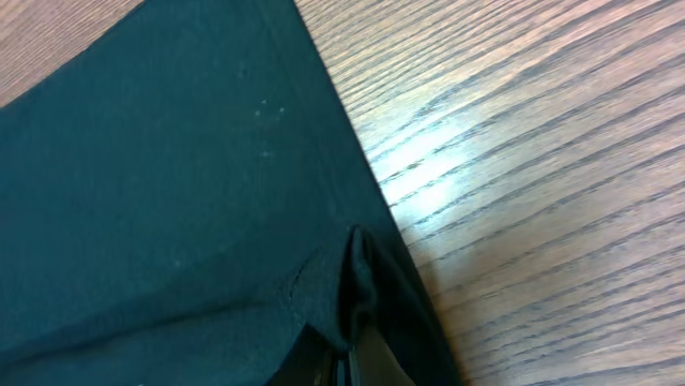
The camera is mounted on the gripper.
Prompt: How much distance separates the camera from the surface at (469, 67)? Round it. Reply in plain English.
Response: Depth: 15 centimeters.

Prompt: how far between the surface at (469, 67) and the surface at (456, 115)
Round it. Reply in plain English.
Response: Around 2 centimeters.

Prompt: The surface at (409, 234) is less than 8 centimeters from camera, true? True or false?
Response: False

